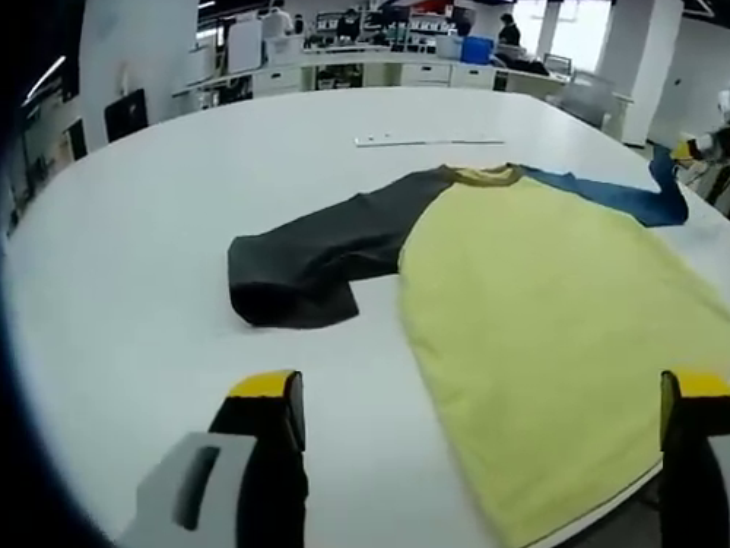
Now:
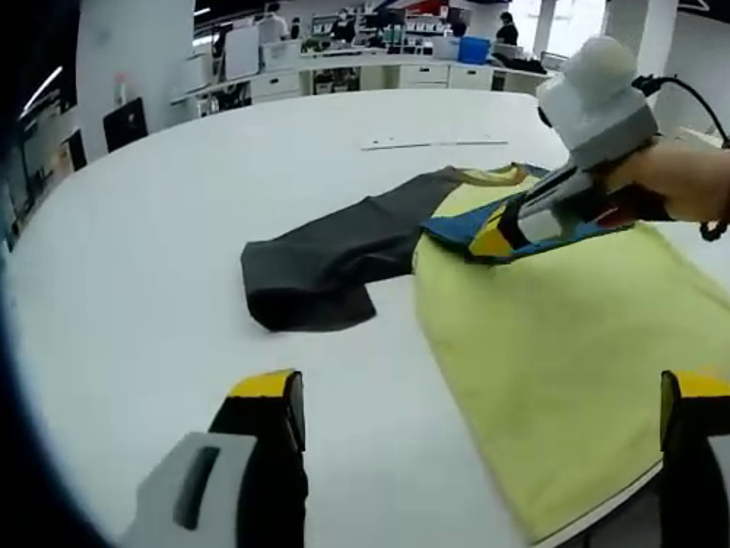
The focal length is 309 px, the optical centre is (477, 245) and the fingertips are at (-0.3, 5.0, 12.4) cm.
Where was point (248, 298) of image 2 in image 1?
[232, 293]
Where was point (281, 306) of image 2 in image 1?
[263, 301]
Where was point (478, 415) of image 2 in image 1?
[456, 420]
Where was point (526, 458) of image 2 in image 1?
[505, 465]
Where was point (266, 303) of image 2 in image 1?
[249, 298]
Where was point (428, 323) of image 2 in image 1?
[411, 324]
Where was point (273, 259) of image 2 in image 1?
[260, 254]
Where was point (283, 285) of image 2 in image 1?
[267, 281]
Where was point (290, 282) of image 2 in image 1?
[274, 278]
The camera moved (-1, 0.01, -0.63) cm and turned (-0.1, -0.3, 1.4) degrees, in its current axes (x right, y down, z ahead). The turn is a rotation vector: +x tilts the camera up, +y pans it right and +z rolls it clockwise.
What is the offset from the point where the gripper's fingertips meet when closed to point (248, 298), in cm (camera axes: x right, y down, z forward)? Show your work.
In image 1: (232, 293)
Lens distortion: too large to triangulate
Estimated depth: about 18.6 cm
Right of the camera: about -17.5 cm
Down from the camera: about 4.1 cm
Offset = (right, down, depth) - fingertips = (-17.5, 4.1, 18.6) - (-0.3, 5.0, 12.4) = (-17.2, -0.9, 6.2) cm
Between the fingers? no
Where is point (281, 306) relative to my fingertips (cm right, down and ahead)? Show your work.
In image 1: (263, 301)
Lens distortion: too large to triangulate
Estimated depth: about 20.6 cm
Right of the camera: about -15.7 cm
Down from the camera: about 4.8 cm
Offset = (right, down, depth) - fingertips = (-15.7, 4.8, 20.6) - (-0.3, 5.0, 12.4) = (-15.4, -0.2, 8.2) cm
Between the fingers? no
